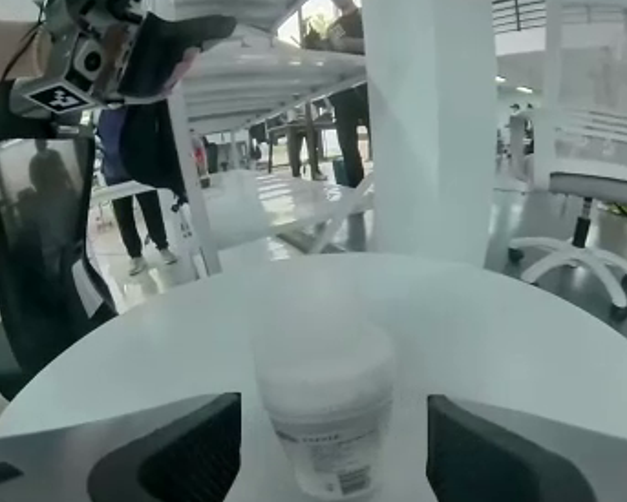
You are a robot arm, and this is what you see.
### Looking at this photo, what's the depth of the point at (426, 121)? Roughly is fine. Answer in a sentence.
Measured from the camera, the point at (426, 121) is 51 centimeters away.

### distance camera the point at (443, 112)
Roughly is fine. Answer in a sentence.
The distance from the camera to the point at (443, 112) is 49 centimeters.

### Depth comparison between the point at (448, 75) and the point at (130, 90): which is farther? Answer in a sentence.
When the point at (448, 75) and the point at (130, 90) are compared by camera distance, the farther is the point at (448, 75).

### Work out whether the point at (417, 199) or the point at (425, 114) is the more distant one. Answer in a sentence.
Measured from the camera, the farther of the point at (417, 199) and the point at (425, 114) is the point at (417, 199).

